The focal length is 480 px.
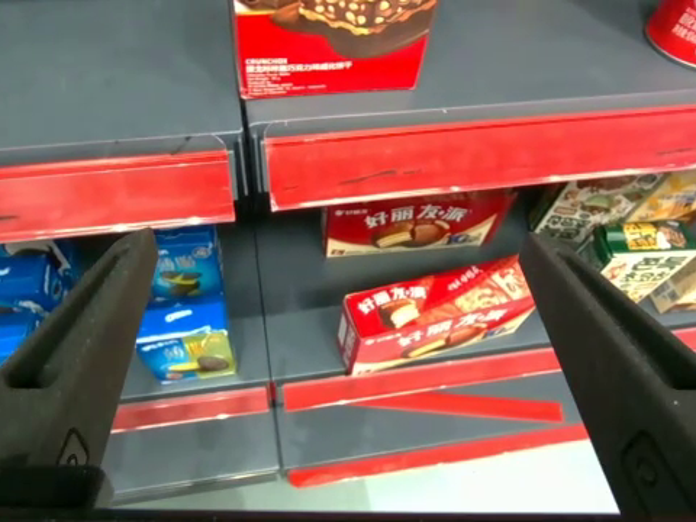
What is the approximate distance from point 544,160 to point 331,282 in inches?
15.35

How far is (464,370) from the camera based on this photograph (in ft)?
1.994

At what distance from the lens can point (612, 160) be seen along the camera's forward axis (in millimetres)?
295

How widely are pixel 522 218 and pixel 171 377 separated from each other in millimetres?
542

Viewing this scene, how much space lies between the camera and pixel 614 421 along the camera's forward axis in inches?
3.50

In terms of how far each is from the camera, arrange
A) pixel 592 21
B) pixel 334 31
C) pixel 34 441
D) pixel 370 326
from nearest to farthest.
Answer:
pixel 34 441
pixel 334 31
pixel 592 21
pixel 370 326

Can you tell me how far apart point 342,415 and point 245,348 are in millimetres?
297

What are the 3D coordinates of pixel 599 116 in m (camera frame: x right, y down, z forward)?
(0.143, -0.083, 0.280)

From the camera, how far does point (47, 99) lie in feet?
0.839

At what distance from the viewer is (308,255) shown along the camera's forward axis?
0.657m

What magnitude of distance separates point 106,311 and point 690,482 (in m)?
0.098

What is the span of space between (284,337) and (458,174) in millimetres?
373

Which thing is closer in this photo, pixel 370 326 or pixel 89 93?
pixel 89 93

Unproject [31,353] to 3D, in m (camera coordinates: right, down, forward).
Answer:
(-0.054, 0.016, 0.075)

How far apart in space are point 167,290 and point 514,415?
0.634 m

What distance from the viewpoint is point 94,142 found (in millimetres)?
242

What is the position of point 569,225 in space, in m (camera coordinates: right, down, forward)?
(0.291, -0.047, 0.649)

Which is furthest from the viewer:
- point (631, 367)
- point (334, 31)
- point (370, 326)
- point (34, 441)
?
point (370, 326)

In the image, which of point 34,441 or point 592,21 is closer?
point 34,441

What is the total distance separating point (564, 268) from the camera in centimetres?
10.8

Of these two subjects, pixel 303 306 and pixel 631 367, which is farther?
pixel 303 306

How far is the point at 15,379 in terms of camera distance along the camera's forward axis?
7.2 cm

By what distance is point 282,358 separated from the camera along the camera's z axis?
57.6 cm
